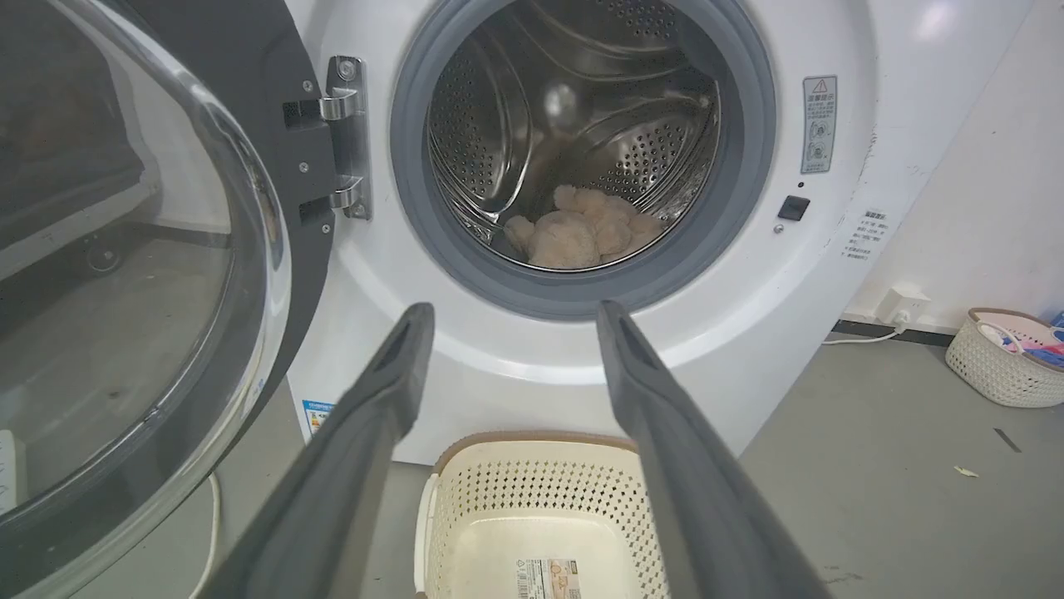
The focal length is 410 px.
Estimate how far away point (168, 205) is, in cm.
22.6
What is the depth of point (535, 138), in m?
0.717
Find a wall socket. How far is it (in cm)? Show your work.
Location: (903, 300)
Endpoints: (890, 324), (915, 287)
Size in pixels = √((915 − 890)² + (324 − 287)²) = 45 px
Real size ≈ 11.6 cm
Depth = focal length × real size ÷ size in pixels = 410 × 11.6 ÷ 45 = 105.7 cm
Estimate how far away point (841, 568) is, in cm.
57.2
